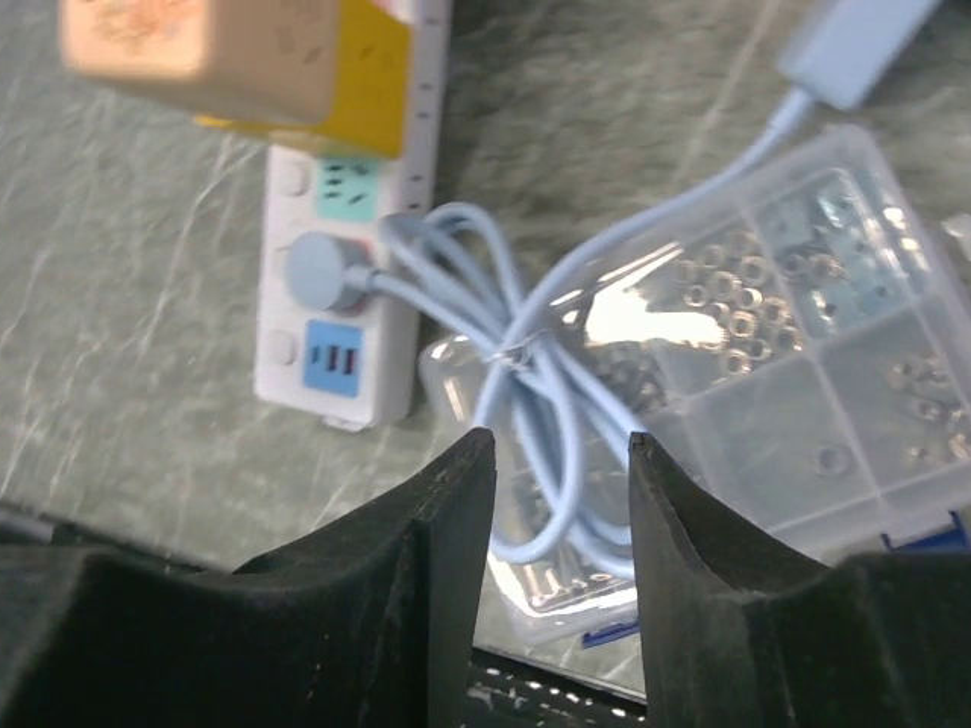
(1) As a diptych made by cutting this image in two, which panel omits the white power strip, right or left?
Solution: right
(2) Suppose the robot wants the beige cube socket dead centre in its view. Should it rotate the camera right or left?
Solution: left
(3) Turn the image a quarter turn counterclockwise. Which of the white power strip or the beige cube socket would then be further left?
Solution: the beige cube socket
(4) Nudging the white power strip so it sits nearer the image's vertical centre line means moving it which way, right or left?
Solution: right
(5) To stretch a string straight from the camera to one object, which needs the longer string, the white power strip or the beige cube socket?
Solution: the white power strip
